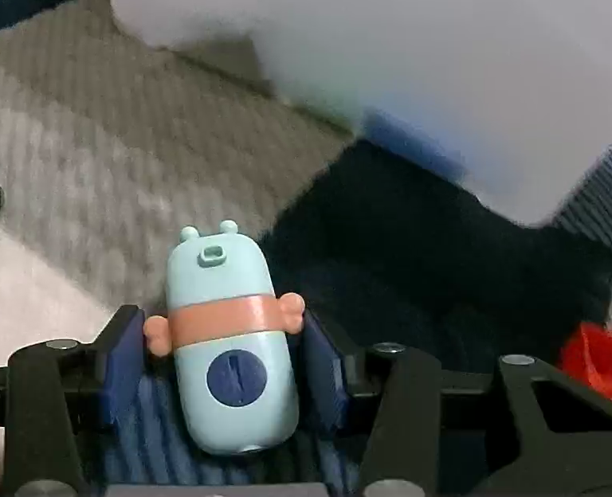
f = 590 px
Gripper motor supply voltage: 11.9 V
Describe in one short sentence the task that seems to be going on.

The gripper seems to be picking up or holding a small toy-like object near a plastic container.

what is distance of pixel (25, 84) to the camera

Around 226mm.

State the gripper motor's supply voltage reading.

11.9 V

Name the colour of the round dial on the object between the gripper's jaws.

Dark blue

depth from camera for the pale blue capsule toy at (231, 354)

Around 129mm.

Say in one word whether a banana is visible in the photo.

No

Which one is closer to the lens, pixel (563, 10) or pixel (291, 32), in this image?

Pixel (563, 10).

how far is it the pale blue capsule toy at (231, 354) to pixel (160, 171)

Around 105mm.

